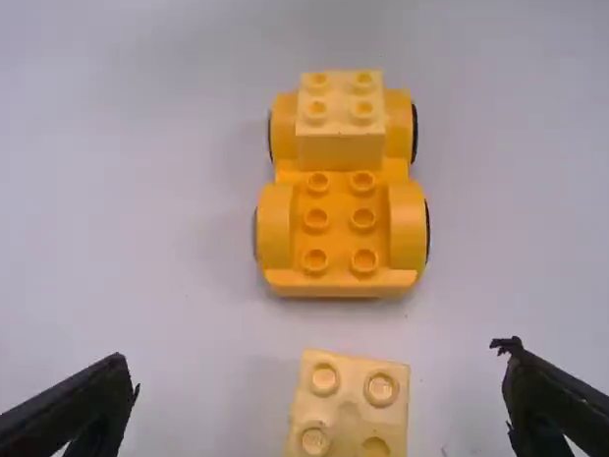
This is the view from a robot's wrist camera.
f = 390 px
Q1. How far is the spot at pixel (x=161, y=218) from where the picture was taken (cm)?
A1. 16.5

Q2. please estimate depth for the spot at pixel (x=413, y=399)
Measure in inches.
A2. 4.7

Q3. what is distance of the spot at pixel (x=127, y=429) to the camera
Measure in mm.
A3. 123

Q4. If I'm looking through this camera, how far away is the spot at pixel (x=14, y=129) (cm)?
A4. 20.2

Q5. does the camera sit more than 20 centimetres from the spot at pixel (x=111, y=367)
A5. no

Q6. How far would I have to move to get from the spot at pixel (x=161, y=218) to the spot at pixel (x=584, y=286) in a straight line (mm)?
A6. 168

